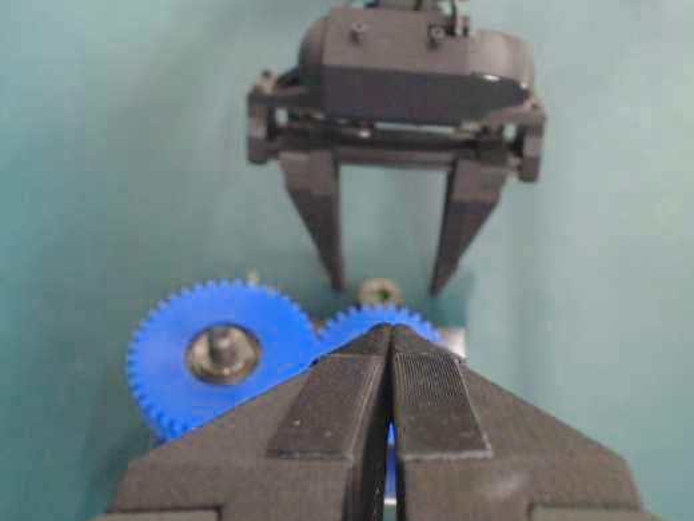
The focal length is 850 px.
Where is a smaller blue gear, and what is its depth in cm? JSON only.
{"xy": [176, 401], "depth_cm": 36.3}
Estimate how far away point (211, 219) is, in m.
0.48
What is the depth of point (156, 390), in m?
0.37
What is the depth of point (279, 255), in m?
0.47
